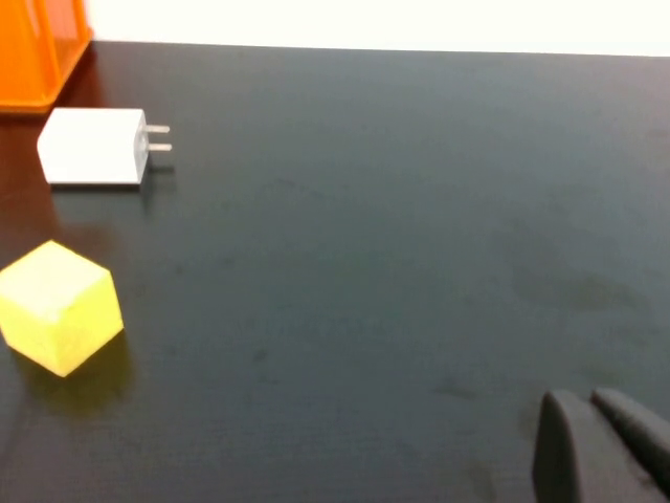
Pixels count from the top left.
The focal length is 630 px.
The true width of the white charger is 0.05 m.
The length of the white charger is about 0.08 m.
